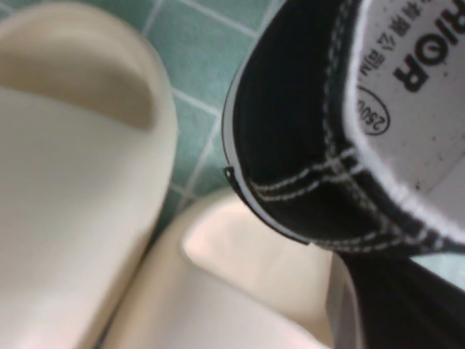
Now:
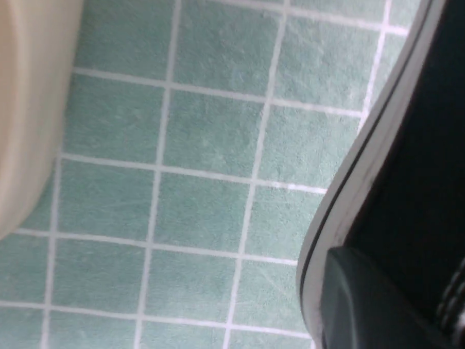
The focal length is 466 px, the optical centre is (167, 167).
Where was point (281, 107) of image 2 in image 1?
out of view
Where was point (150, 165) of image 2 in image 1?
out of view
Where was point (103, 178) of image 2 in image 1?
out of view
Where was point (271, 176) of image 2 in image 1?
out of view
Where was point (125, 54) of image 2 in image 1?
out of view
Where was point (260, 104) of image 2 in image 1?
out of view
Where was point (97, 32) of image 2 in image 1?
out of view
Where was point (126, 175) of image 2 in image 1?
out of view
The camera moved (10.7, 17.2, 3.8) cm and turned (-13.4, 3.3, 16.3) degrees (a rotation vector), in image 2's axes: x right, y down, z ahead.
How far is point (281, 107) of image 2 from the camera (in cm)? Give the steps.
In image 1: out of view, so can't triangulate
Depth ≈ 22.8 cm
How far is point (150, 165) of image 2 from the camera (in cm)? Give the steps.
In image 1: out of view, so can't triangulate
Depth ≈ 23.1 cm
